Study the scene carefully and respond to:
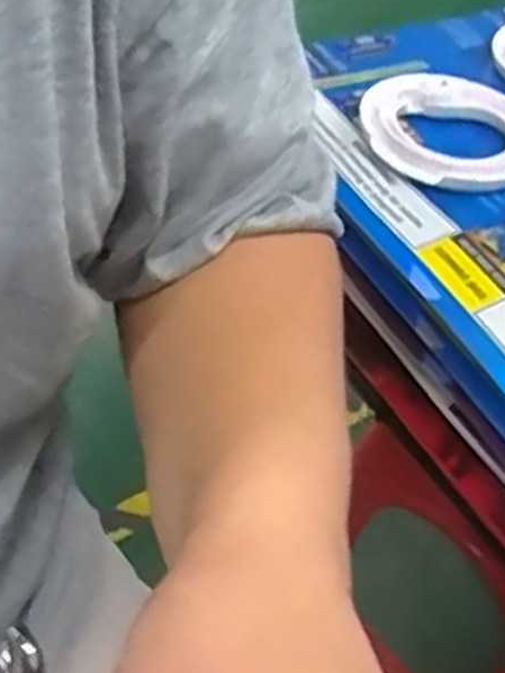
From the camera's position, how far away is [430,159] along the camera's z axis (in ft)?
2.07

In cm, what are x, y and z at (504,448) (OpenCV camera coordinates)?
(15.1, 6.7, 53.0)

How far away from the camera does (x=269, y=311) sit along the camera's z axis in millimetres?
309

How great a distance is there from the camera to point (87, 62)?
0.780 ft

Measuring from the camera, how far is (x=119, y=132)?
0.26 metres

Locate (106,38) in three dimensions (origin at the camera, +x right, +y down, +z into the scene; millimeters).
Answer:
(-37, -75, 236)

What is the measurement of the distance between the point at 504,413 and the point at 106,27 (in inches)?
14.35

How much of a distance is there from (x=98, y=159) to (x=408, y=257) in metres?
0.34

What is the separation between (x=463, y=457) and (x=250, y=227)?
1.037 ft

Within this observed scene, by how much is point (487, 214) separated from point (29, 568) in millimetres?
384

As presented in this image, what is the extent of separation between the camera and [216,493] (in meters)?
0.21

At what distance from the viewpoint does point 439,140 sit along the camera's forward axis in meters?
0.67

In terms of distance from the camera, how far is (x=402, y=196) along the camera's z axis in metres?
0.62

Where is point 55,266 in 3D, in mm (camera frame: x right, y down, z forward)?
(-57, -20, 265)

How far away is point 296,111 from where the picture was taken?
32.7 centimetres

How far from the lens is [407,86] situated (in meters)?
0.68

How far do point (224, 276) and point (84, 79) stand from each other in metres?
0.10
